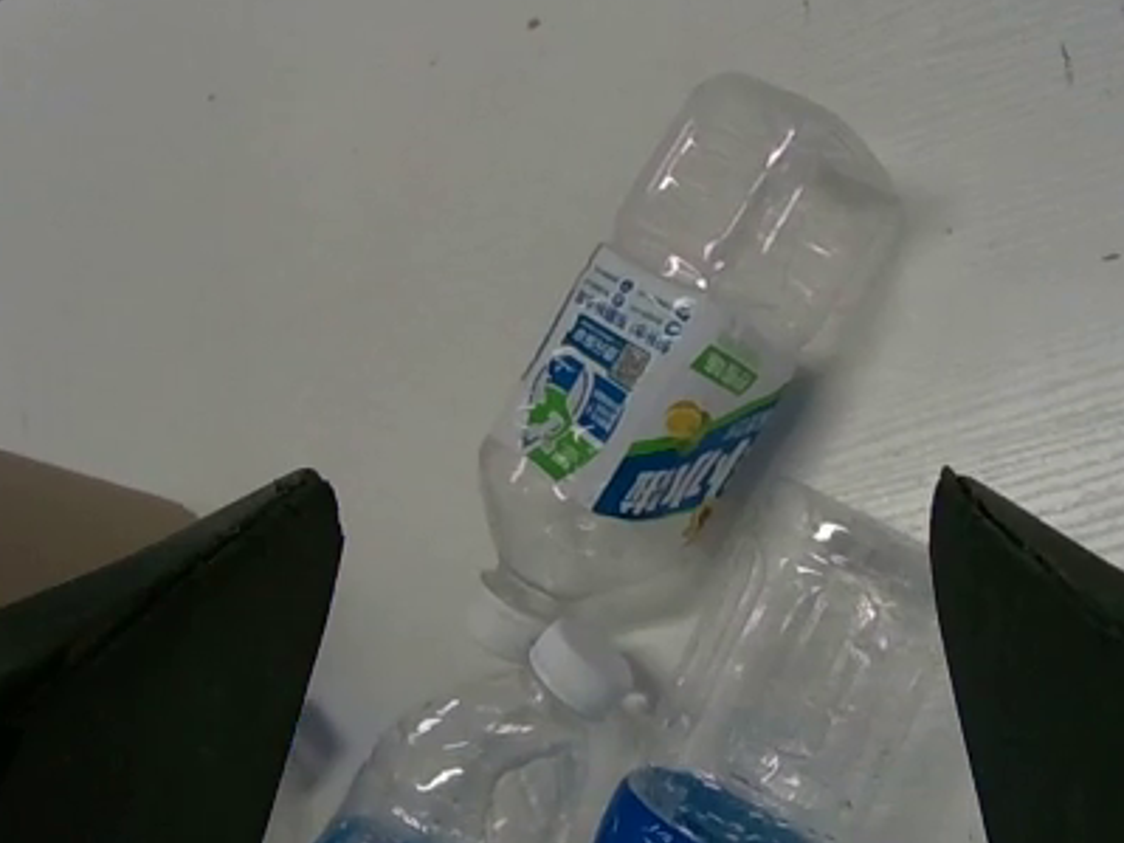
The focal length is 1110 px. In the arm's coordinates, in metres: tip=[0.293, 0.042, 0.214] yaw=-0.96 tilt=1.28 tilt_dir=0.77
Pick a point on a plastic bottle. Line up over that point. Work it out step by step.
Plastic bottle: at (457, 810)
Spot straight below the gripper: (997, 651)
Offset right in the image: about -0.166 m
Offset up in the image: about -0.044 m
Image right, in the arm's axes = (cos(yaw), sin(yaw)) = (cos(-0.96), sin(-0.96)) = (0.574, -0.819)
Image up, in the arm's axes = (-sin(yaw), cos(yaw)) = (0.819, 0.574)
Move = offset right * image right + offset up * image up = -0.166 * (0.574, -0.819) + (-0.044) * (0.819, 0.574) = (-0.131, 0.111) m
Target = tip + move = (0.293, 0.042) + (-0.131, 0.111) = (0.162, 0.153) m
Distance to move = sqrt((-0.131)^2 + 0.111^2) = 0.172 m
Already lined up (within 0.02 m)? 0.172 >= 0.02, so no
